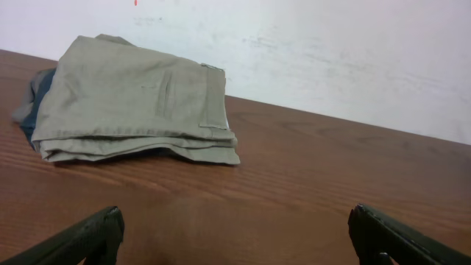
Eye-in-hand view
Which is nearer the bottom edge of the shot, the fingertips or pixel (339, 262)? Pixel (339, 262) is nearer the bottom of the shot than the fingertips.
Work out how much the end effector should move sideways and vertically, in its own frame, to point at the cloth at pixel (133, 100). The gripper should go 154 mm left and 40 mm down.
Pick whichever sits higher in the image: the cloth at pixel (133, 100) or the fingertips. The cloth at pixel (133, 100) is higher in the image.
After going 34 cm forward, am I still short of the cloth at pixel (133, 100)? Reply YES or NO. NO
